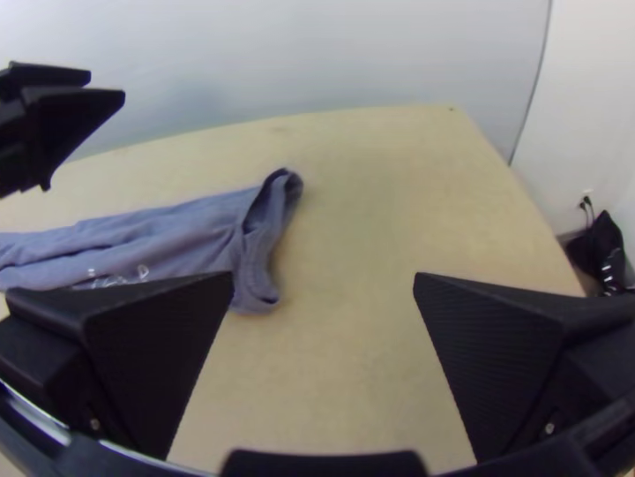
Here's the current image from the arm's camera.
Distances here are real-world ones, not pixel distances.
[request] What's the distance between the point at 227,227 and the point at 565,167? Reply in plain English.
[reply] That's roughly 1072 mm.
[request] camera to the point at 240,312 longer than camera to the point at 565,167? Return a boolean.
[reply] false
[request] Which is the closer of the two, the point at 68,174 or the point at 227,227? Reply in plain English.
[reply] It's the point at 227,227.
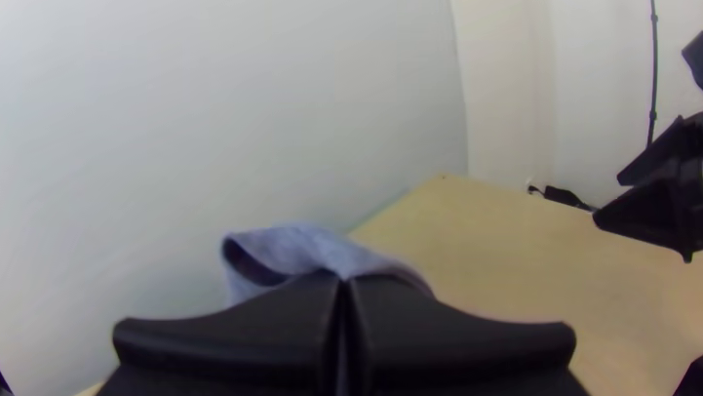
[request] What's the distance between the point at 172,71 and the point at 401,254? Reply in plain English.
[reply] That's roughly 432 mm.
[request] camera to the point at 485,153 longer than camera to the point at 578,135? Return a boolean.
[reply] false
